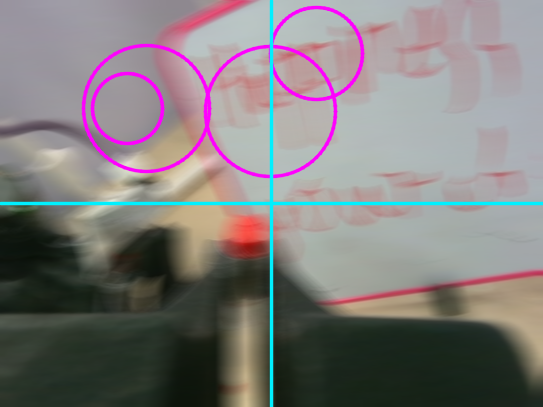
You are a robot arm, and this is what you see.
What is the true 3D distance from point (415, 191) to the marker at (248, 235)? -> 252 mm
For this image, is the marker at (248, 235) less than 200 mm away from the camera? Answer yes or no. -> yes
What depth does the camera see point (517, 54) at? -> 254 mm
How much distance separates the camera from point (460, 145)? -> 289 mm
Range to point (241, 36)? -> 272 mm
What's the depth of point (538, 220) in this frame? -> 311 mm
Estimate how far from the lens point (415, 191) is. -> 313 mm
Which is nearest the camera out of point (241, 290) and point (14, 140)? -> point (241, 290)
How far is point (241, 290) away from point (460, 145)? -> 248 mm
